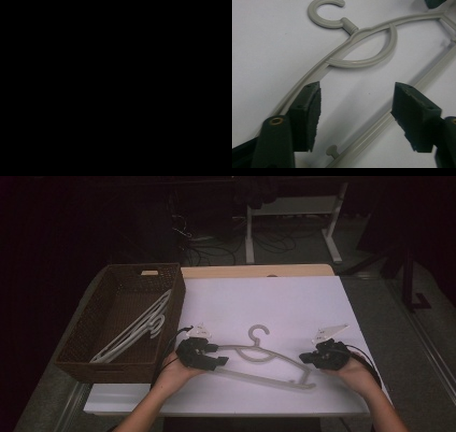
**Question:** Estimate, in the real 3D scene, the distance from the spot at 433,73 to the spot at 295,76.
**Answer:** 179 mm

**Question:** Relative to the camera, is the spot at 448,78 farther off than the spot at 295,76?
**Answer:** yes

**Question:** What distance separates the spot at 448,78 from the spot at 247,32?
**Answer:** 269 mm

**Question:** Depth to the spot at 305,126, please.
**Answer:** 71 mm

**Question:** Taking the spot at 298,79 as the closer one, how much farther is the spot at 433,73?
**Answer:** 36 mm

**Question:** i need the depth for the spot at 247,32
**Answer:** 188 mm

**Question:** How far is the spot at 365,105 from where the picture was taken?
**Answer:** 168 mm

